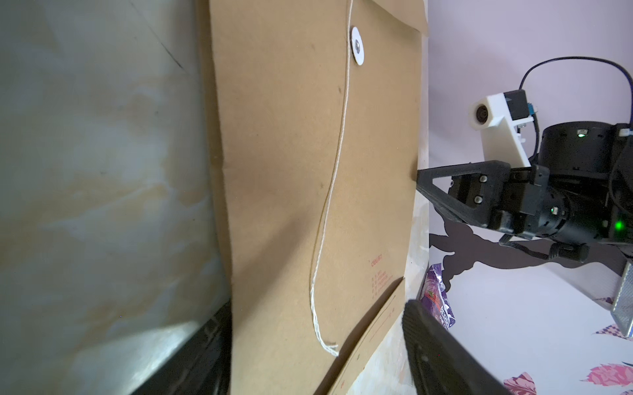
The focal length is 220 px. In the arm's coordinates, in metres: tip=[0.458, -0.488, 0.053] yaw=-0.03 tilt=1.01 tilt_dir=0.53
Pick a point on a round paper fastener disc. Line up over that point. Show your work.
Round paper fastener disc: pixel (354, 39)
Where the gripper would land: (281, 299)
Error right in the picture ≈ 0.058 m
Error up in the picture ≈ 0.145 m
Picture right, in the arm's axes = (cos(yaw), sin(yaw)) = (cos(-0.03), sin(-0.03)) = (1.000, -0.030)
Picture up, in the arm's axes = (-sin(yaw), cos(yaw)) = (0.030, 1.000)
Move = error right * picture right + error up * picture up = 0.058 * (1.000, -0.030) + 0.145 * (0.030, 1.000) = (0.062, 0.143) m
Target = tip + move = (0.458, -0.488) + (0.062, 0.143) = (0.520, -0.345) m
Distance to move = sqrt(0.062^2 + 0.143^2) = 0.156 m
Already lined up (within 0.02 m)? 0.156 >= 0.02, so no
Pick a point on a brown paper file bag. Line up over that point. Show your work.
Brown paper file bag: pixel (273, 50)
Where the gripper would land: (281, 299)
Error right in the picture ≈ -0.012 m
Error up in the picture ≈ 0.106 m
Picture right, in the arm's axes = (cos(yaw), sin(yaw)) = (cos(-0.03), sin(-0.03)) = (1.000, -0.030)
Picture up, in the arm's axes = (-sin(yaw), cos(yaw)) = (0.030, 1.000)
Move = error right * picture right + error up * picture up = -0.012 * (1.000, -0.030) + 0.106 * (0.030, 1.000) = (-0.009, 0.106) m
Target = tip + move = (0.458, -0.488) + (-0.009, 0.106) = (0.449, -0.382) m
Distance to move = sqrt((-0.009)^2 + 0.106^2) = 0.106 m
Already lined up (within 0.02 m)? 0.106 >= 0.02, so no
